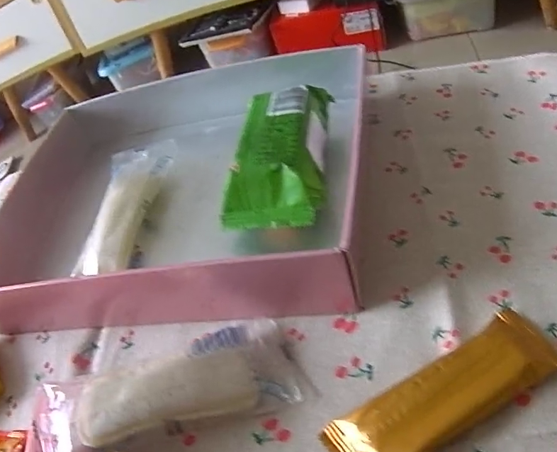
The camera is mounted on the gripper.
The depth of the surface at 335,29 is 104.4 centimetres.
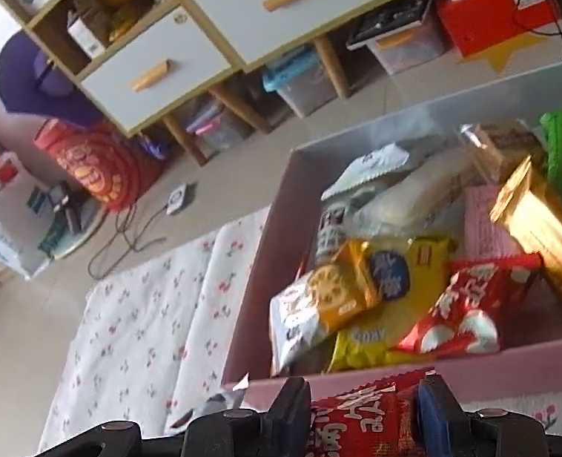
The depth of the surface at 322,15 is 103.1 centimetres.
